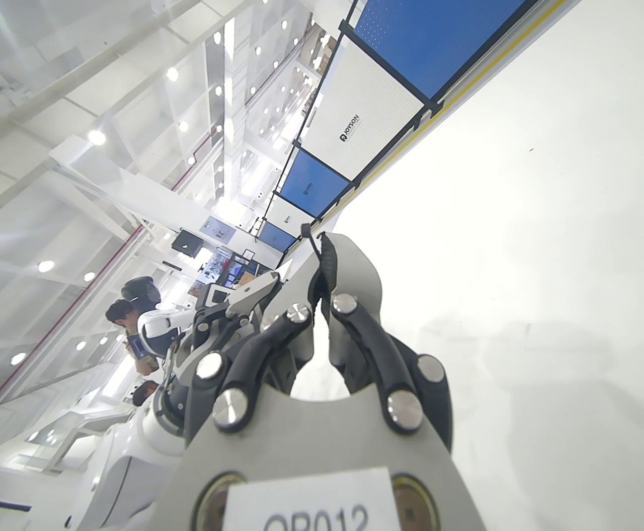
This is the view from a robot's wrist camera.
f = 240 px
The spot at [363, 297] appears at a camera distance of 0.095 m.
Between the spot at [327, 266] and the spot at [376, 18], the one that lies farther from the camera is the spot at [376, 18].
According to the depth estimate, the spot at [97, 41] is 3.604 m from the camera.
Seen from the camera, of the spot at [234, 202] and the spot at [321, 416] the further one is the spot at [234, 202].
